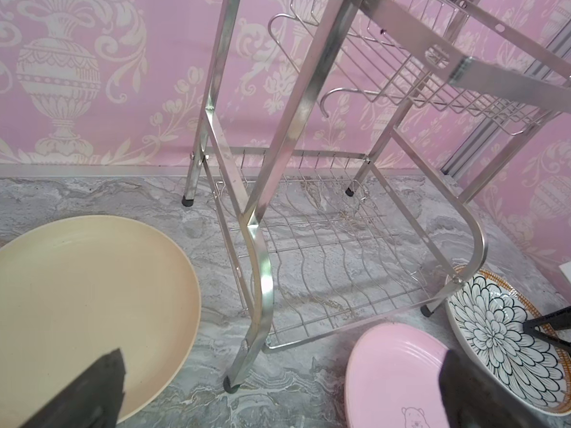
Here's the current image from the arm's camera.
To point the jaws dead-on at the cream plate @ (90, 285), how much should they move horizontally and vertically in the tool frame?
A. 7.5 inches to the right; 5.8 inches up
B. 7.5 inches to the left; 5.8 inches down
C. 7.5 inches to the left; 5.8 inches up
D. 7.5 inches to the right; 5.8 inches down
B.
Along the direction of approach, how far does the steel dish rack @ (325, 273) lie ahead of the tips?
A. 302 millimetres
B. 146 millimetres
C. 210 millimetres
A.
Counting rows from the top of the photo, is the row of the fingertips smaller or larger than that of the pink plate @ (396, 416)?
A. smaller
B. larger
A.
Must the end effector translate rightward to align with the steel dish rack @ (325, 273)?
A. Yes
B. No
A.
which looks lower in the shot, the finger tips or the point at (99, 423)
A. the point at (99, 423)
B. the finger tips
A.
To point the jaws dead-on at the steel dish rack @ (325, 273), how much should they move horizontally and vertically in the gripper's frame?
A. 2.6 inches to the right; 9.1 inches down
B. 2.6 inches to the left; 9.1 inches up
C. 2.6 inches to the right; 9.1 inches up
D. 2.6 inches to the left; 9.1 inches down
A.
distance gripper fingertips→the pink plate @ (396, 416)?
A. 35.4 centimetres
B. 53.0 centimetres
A.
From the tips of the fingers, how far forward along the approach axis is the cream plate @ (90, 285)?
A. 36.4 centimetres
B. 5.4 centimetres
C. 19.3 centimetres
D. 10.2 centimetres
C.
